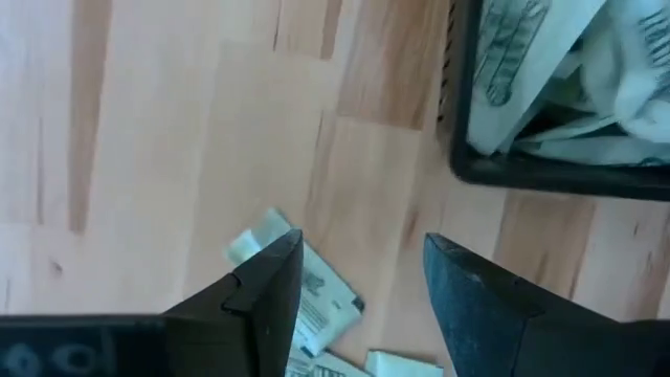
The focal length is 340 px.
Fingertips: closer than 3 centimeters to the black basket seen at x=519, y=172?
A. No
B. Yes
A.

